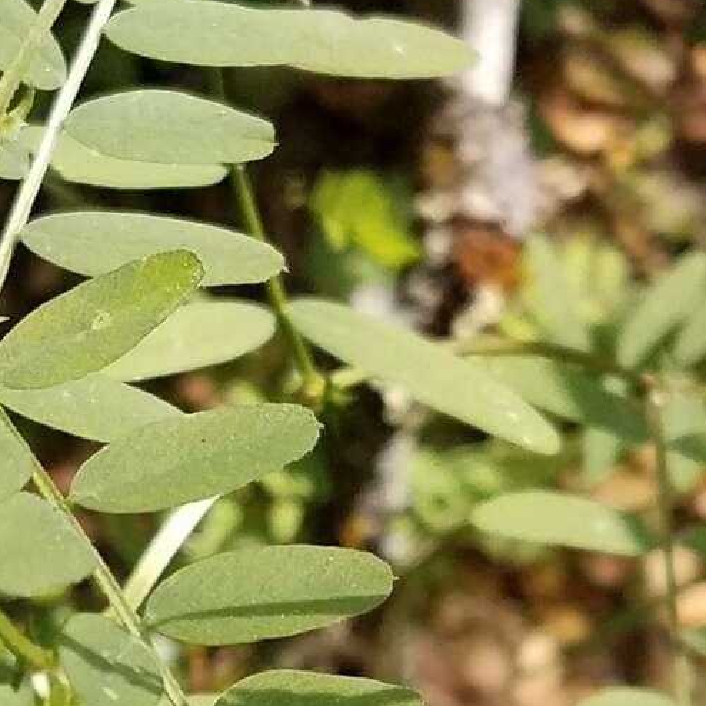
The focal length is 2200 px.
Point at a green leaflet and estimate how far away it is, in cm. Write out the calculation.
Location: (195, 459)
Edges: (72, 492), (317, 423)
Span in pixels = √((317 - 72)² + (492 - 423)²) = 255 px
Actual span ≈ 1.9 cm
Depth = focal length · actual span / span in pixels = 2200 · 1.9 / 255 = 16.4 cm
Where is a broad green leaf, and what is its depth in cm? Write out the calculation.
Location: (289, 40)
Edges: (110, 26), (470, 55)
Span in pixels = √((470 - 110)² + (55 - 26)²) = 361 px
Actual span ≈ 3.1 cm
Depth = focal length · actual span / span in pixels = 2200 · 3.1 / 361 = 18.9 cm
